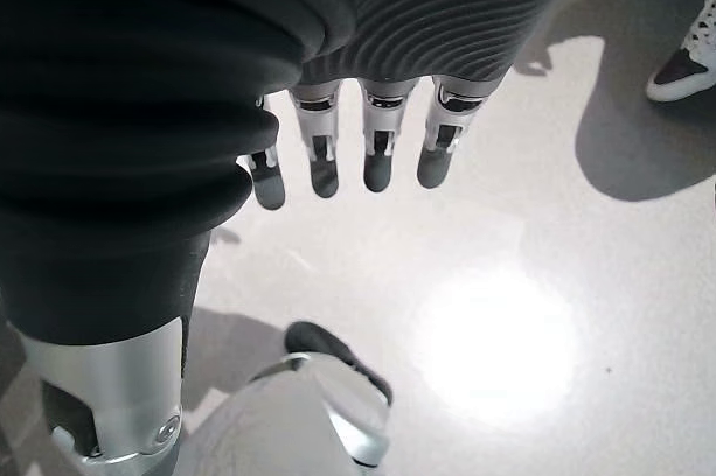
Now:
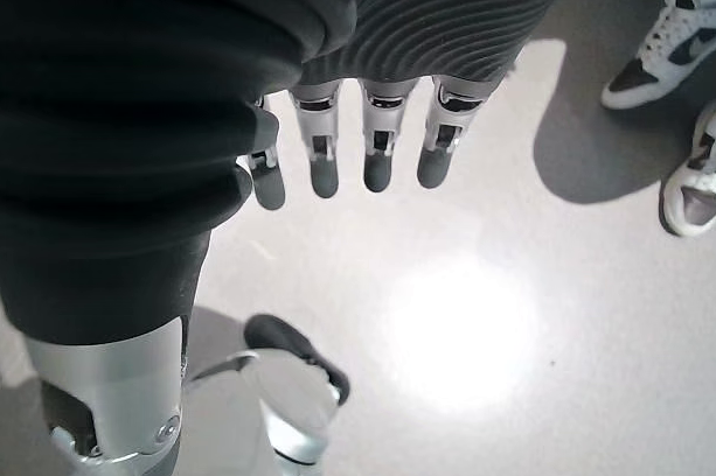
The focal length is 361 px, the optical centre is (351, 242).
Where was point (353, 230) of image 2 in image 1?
[390, 235]
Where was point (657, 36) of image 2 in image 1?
[703, 25]
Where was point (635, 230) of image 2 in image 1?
[692, 227]
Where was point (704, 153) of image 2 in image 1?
out of view
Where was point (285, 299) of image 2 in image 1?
[324, 305]
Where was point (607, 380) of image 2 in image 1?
[670, 389]
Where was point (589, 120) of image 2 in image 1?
[634, 114]
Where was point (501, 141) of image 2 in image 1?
[540, 140]
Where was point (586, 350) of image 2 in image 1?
[645, 356]
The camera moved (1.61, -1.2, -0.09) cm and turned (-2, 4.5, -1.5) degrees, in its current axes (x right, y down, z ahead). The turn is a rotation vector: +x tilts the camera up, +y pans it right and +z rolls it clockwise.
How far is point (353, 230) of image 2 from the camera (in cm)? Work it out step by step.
Match in image 1: (390, 235)
Lens distortion: small
With the camera's turn undone = (390, 235) rotated by (2, -4.5, 1.5) degrees = (362, 223)
Parallax in x = 362 - 353 = 9 px, too small to triangulate
Depth ≈ 64.8 cm
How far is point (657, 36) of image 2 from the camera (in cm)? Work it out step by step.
Match in image 1: (703, 25)
Lens distortion: small
With the camera's turn undone = (703, 25) rotated by (2, -4.5, 1.5) degrees = (663, 32)
Parallax in x = 663 - 657 = 6 px, too small to triangulate
Depth ≈ 58.5 cm
